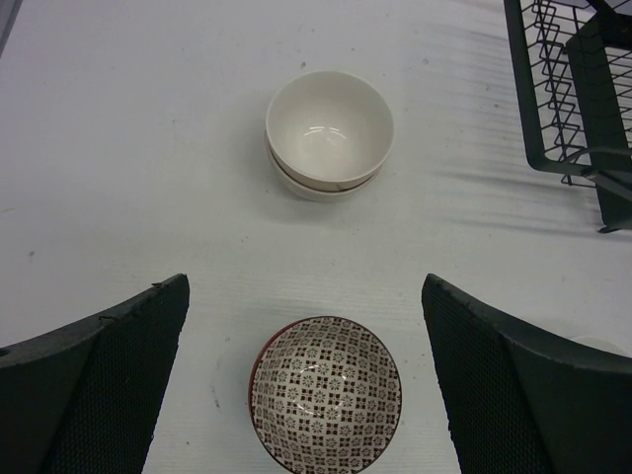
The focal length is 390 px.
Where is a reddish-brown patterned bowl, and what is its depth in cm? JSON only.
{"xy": [326, 387], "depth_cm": 33.8}
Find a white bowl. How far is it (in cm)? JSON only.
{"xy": [330, 128], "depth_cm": 40.9}
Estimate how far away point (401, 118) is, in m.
0.47
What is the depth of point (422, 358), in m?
0.39
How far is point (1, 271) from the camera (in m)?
0.34
